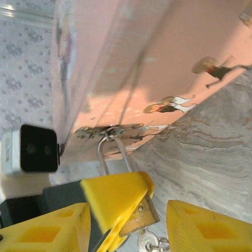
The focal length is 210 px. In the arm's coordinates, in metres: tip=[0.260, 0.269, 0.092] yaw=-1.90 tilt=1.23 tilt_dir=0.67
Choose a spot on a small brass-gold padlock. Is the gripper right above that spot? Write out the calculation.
Small brass-gold padlock: pixel (139, 216)
Spot straight below the gripper: (248, 195)
Offset right in the picture ≈ -0.036 m
Offset up in the picture ≈ -0.015 m
Picture right, in the arm's axes = (cos(yaw), sin(yaw)) = (cos(-1.90), sin(-1.90)) = (-0.323, -0.946)
Picture up, in the arm's axes = (-sin(yaw), cos(yaw)) = (0.946, -0.323)
Move = offset right × picture right + offset up × picture up = -0.036 × (-0.323, -0.946) + (-0.015) × (0.946, -0.323) = (-0.003, 0.039) m
New position = tip + move = (0.260, 0.269) + (-0.003, 0.039) = (0.257, 0.308) m
Length of the move = √((-0.003)² + 0.039²) = 0.039 m
Lined up (within 0.02 m)? 0.039 ≥ 0.02, so no
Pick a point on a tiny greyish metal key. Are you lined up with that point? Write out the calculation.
Tiny greyish metal key: pixel (147, 244)
Spot straight below the gripper: (248, 195)
Offset right in the picture ≈ -0.019 m
Offset up in the picture ≈ -0.024 m
Picture right, in the arm's axes = (cos(yaw), sin(yaw)) = (cos(-1.90), sin(-1.90)) = (-0.323, -0.946)
Picture up, in the arm's axes = (-sin(yaw), cos(yaw)) = (0.946, -0.323)
Move = offset right × picture right + offset up × picture up = -0.019 × (-0.323, -0.946) + (-0.024) × (0.946, -0.323) = (-0.017, 0.026) m
New position = tip + move = (0.260, 0.269) + (-0.017, 0.026) = (0.243, 0.295) m
Length of the move = √((-0.017)² + 0.026²) = 0.031 m
Lined up (within 0.02 m)? 0.031 ≥ 0.02, so no
